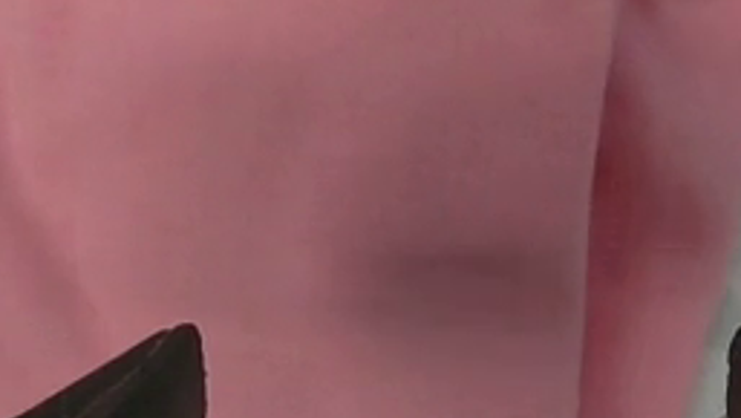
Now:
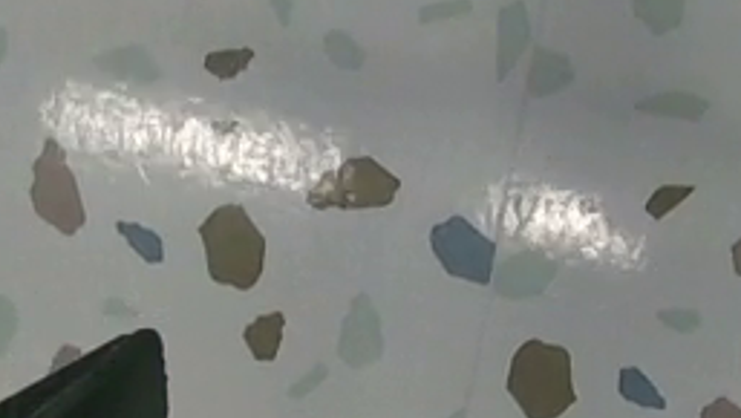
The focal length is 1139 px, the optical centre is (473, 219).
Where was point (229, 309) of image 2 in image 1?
out of view
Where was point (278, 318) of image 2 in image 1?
out of view
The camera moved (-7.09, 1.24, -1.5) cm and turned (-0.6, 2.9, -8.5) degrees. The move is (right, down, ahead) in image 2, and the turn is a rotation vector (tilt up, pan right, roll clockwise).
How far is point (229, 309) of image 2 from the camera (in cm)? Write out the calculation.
Same point in image 1: out of view, so can't triangulate
Depth ≈ 24.6 cm
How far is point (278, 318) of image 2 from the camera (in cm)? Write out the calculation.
Same point in image 1: out of view, so can't triangulate
Depth ≈ 24.4 cm
